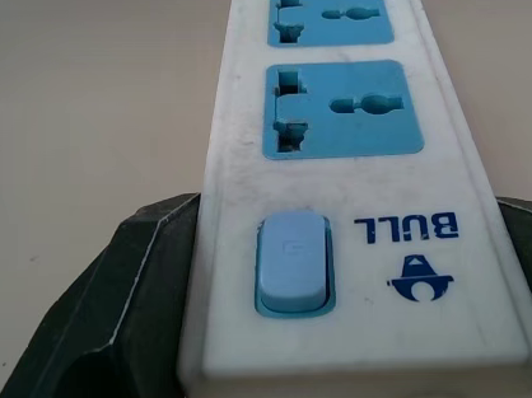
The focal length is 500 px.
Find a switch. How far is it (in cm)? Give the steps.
Position in the image: (292, 268)
Edges: (259, 261), (326, 261)
Size in pixels = 326 - 259 = 67 px
Real size ~ 1.0 cm
Distance = focal length * real size / size in pixels = 500 * 1.0 / 67 = 7.5 cm
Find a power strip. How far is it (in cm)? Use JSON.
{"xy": [359, 296], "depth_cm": 7.7}
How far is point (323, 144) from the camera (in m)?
0.100
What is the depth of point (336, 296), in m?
0.077
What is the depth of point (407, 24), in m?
0.132
